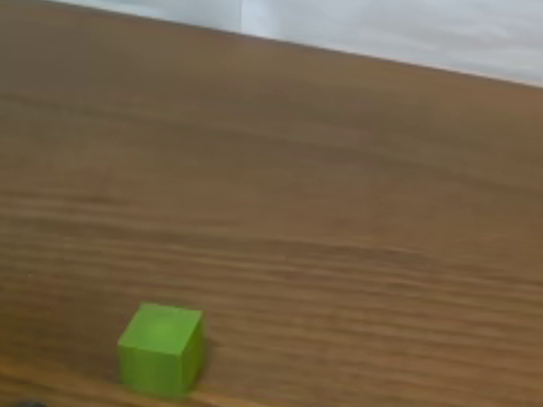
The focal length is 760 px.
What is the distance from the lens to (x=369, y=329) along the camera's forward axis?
359 mm

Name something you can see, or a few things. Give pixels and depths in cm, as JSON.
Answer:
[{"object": "green cube", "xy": [159, 350], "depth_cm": 31.8}]

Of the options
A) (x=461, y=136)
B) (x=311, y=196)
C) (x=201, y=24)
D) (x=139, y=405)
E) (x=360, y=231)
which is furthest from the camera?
(x=201, y=24)

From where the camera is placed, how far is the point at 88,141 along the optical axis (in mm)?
504

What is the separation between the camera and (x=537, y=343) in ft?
1.151

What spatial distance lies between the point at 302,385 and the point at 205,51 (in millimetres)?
367

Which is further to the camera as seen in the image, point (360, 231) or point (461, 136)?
point (461, 136)

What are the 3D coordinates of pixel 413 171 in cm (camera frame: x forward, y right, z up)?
(48.7, 9.3, 2.1)

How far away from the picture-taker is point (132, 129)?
1.707ft

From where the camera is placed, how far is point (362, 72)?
611mm

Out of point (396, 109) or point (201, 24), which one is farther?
point (201, 24)

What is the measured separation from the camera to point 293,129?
20.83 inches

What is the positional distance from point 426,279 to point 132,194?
0.579ft

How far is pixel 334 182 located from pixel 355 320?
0.129 meters

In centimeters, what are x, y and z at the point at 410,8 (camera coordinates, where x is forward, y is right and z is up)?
(60.9, 11.4, 16.0)

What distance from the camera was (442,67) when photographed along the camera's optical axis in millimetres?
628

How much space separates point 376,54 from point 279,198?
23.7 cm

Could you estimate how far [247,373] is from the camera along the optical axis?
0.336 meters
